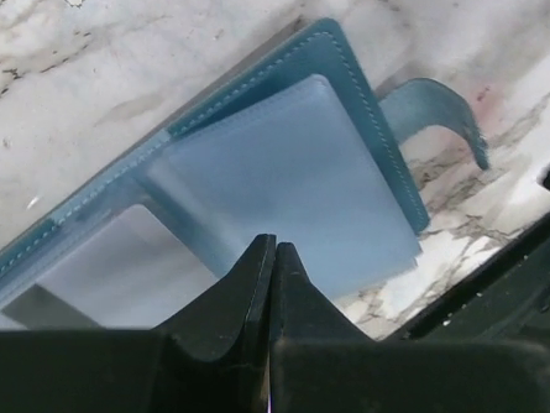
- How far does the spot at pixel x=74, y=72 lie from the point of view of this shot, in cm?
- about 13 centimetres
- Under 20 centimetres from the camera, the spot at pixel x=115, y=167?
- yes
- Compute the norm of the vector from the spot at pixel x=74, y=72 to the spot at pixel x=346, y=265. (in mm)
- about 112 millimetres
